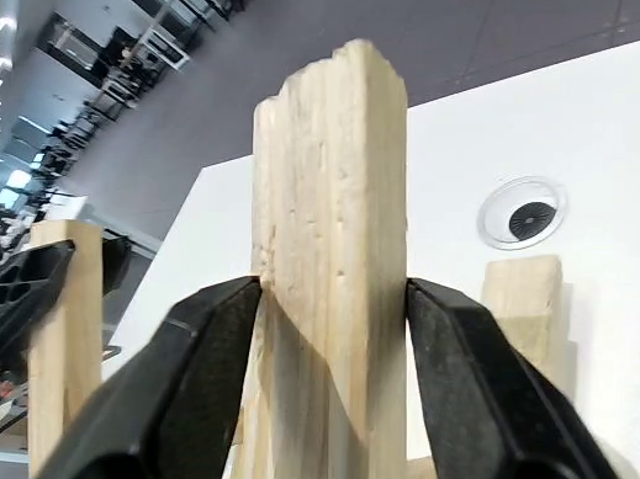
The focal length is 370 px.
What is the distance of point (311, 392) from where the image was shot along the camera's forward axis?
0.09m

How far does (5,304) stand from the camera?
6.82 inches

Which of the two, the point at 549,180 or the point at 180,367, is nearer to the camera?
the point at 180,367

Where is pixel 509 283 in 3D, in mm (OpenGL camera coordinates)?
(118, -28, -227)

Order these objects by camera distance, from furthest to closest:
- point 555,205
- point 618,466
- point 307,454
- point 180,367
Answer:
point 555,205, point 618,466, point 307,454, point 180,367

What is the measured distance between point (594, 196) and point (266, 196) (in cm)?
23.1

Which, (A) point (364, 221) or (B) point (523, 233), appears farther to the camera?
(B) point (523, 233)

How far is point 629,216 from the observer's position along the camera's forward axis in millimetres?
216

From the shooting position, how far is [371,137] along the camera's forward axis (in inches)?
3.60

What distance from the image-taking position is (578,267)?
0.22 m

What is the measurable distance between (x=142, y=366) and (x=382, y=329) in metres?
0.05

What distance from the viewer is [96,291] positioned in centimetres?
18.7

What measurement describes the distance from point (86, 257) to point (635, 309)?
282 mm

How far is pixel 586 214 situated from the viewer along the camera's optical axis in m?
0.23

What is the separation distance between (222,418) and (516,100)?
0.34 meters

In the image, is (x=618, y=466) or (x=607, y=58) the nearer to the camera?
(x=618, y=466)

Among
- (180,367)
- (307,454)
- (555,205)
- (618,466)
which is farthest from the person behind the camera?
(555,205)

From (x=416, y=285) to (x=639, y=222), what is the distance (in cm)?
20.2

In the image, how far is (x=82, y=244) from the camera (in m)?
0.18

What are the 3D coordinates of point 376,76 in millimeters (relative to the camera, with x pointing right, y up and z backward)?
(14, 40, -95)

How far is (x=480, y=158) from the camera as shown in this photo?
31.4 cm

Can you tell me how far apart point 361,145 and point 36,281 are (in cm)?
16.7

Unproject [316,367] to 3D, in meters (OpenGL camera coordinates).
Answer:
(-0.001, -0.030, -0.086)
